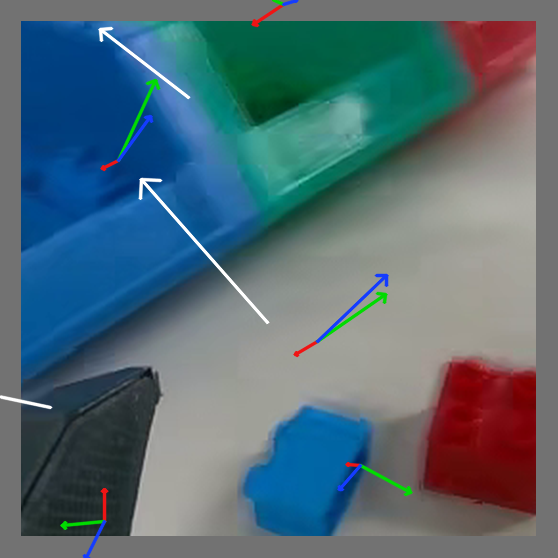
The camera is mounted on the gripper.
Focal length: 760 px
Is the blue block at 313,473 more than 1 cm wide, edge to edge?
yes

